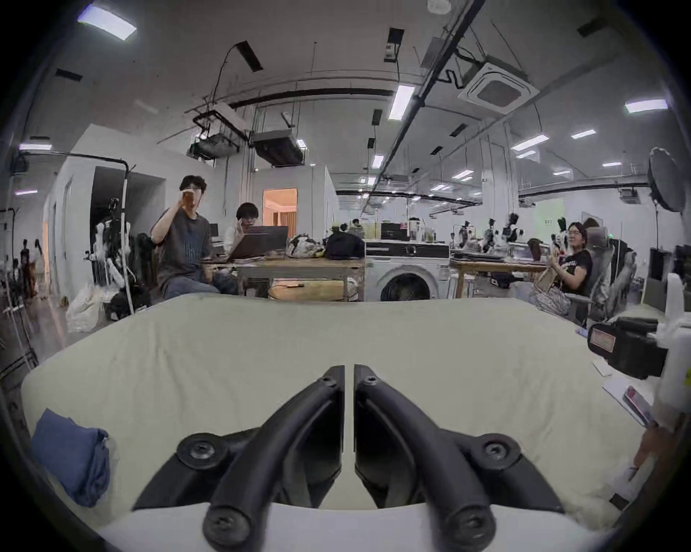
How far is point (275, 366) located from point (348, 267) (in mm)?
695

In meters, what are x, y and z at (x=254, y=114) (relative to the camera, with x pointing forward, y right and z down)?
(4.307, -2.619, -4.706)

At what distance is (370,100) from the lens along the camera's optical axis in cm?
465.8

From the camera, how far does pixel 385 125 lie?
6.126m

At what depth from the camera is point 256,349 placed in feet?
1.640

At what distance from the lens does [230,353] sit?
18.07 inches

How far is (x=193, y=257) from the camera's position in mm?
1171

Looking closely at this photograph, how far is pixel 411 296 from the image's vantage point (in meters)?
1.356

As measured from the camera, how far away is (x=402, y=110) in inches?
116.88

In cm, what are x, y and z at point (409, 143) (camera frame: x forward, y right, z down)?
(714.9, 265.7, -556.3)

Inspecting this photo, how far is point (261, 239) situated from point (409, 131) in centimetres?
778.4

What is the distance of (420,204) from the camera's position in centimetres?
774.7

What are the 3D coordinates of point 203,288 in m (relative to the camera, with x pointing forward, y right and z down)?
(1.069, -0.876, 0.072)

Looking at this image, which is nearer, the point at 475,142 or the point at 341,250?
the point at 341,250

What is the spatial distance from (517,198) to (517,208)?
0.360 m

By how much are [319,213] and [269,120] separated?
3675 millimetres

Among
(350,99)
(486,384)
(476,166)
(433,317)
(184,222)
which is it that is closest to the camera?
(486,384)

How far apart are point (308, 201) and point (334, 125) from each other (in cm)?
332.5

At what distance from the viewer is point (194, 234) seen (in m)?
1.184

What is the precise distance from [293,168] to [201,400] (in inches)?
256.47

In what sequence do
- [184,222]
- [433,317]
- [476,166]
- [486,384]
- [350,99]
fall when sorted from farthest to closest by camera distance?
[476,166]
[350,99]
[184,222]
[433,317]
[486,384]

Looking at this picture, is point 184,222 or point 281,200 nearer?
point 184,222

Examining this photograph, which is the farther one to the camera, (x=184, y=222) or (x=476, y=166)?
(x=476, y=166)
